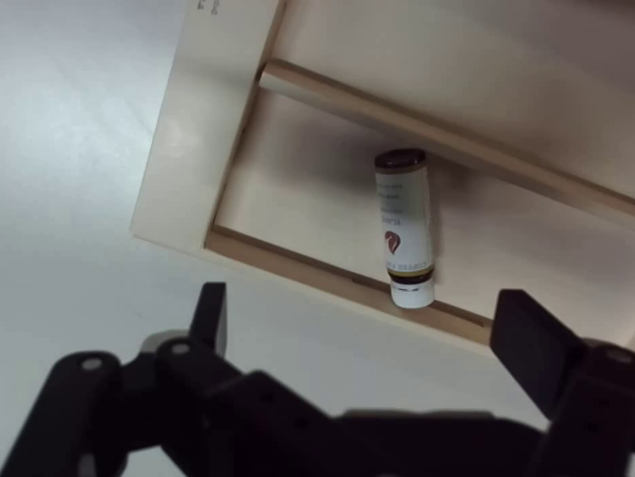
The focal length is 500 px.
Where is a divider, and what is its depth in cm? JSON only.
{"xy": [443, 138], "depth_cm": 23.2}
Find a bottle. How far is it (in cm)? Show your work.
Pixel: (406, 218)
Endpoints: (399, 149), (417, 308)
Size in pixels = √((417 − 399)² + (308 − 149)²) = 160 px
Actual size ≈ 8.2 cm
Distance = focal length × actual size ÷ size in pixels = 500 × 8.2 ÷ 160 = 25.6 cm
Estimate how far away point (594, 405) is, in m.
0.091
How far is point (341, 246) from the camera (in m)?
0.267
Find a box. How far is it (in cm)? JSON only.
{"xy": [181, 177], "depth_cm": 23.5}
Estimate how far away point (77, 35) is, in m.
0.231
